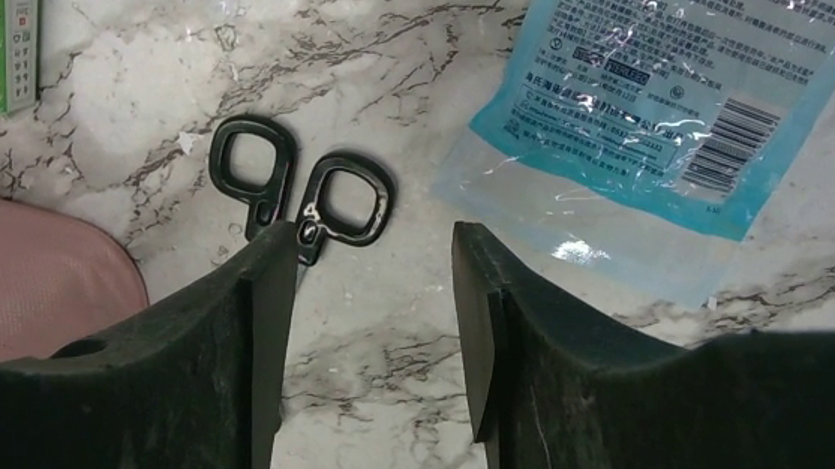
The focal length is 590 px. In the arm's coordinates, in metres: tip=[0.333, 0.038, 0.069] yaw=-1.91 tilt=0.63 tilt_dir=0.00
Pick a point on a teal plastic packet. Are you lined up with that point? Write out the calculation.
Teal plastic packet: pixel (703, 12)
Going straight down, the gripper lands at: (416, 168)
Offset right in the image ≈ 0.079 m
Offset up in the image ≈ 0.052 m
Image right, in the arm's axes = (cos(yaw), sin(yaw)) = (cos(-1.91), sin(-1.91)) = (-0.333, -0.943)
Image up, in the arm's axes = (-sin(yaw), cos(yaw)) = (0.943, -0.333)
Move = offset right · image right + offset up · image up = 0.079 · (-0.333, -0.943) + 0.052 · (0.943, -0.333) = (0.023, -0.092) m
New position = tip + move = (0.333, 0.038) + (0.023, -0.092) = (0.356, -0.054) m
Length of the move = √(0.023² + (-0.092)²) = 0.095 m
Lined up (within 0.02 m)? 0.095 ≥ 0.02, so no
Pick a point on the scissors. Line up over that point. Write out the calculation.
Scissors: pixel (267, 200)
Going straight down, the gripper lands at: (416, 168)
Offset right in the image ≈ -0.054 m
Offset up in the image ≈ -0.014 m
Image right, in the arm's axes = (cos(yaw), sin(yaw)) = (cos(-1.91), sin(-1.91)) = (-0.333, -0.943)
Image up, in the arm's axes = (-sin(yaw), cos(yaw)) = (0.943, -0.333)
Move = offset right · image right + offset up · image up = -0.054 · (-0.333, -0.943) + (-0.014) · (0.943, -0.333) = (0.005, 0.056) m
New position = tip + move = (0.333, 0.038) + (0.005, 0.056) = (0.338, 0.094) m
Length of the move = √(0.005² + 0.056²) = 0.056 m
Lined up to begin with (within 0.02 m)? 0.056 ≥ 0.02, so no
